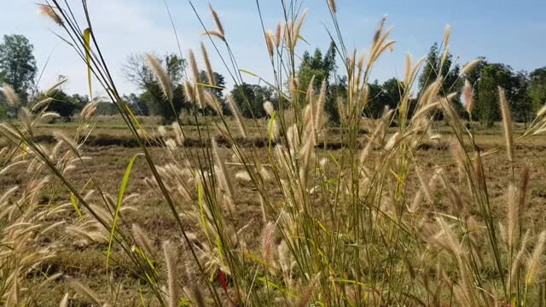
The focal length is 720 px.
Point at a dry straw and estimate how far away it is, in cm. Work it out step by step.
Position in the image: (507, 124)
Edge pixels: (502, 88), (512, 161)
Apparent size = sqrt((512 - 502)^2 + (161 - 88)^2) = 74 px
True size ≈ 12.5 cm
Depth = focal length * true size / apparent size = 720 * 12.5 / 74 = 121.6 cm
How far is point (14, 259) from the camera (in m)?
1.519
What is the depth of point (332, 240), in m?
1.328
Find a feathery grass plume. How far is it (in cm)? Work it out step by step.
Position in the image: (223, 176)
Edge pixels: (212, 137), (232, 211)
Apparent size = sqrt((232 - 212)^2 + (211 - 137)^2) = 77 px
True size ≈ 14.4 cm
Depth = focal length * true size / apparent size = 720 * 14.4 / 77 = 134.6 cm
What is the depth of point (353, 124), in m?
1.370
